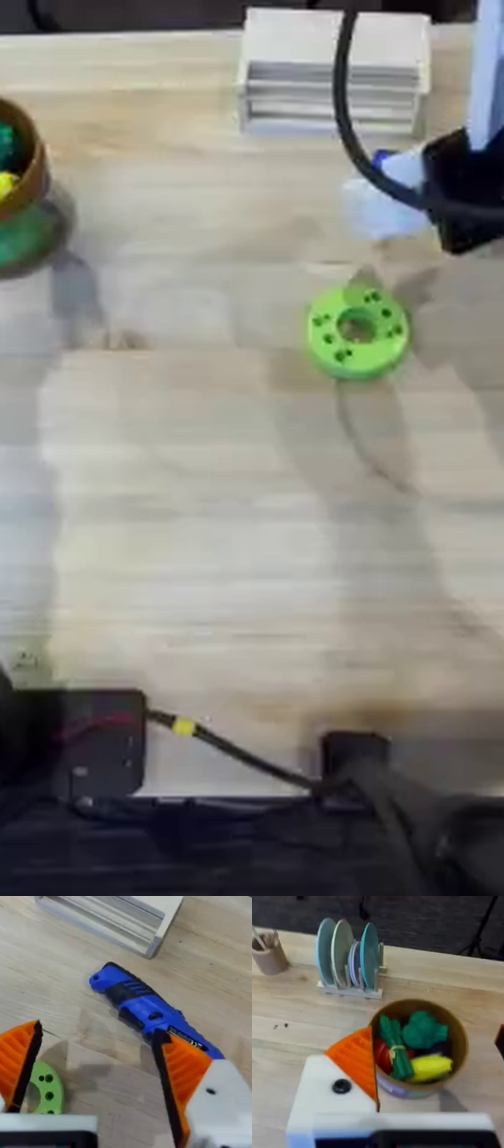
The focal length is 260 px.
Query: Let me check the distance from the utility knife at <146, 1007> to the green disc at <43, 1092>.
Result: 0.150 meters.
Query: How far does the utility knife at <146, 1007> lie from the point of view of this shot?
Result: 0.302 meters.
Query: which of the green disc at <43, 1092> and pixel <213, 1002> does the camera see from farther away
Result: Pixel <213, 1002>.
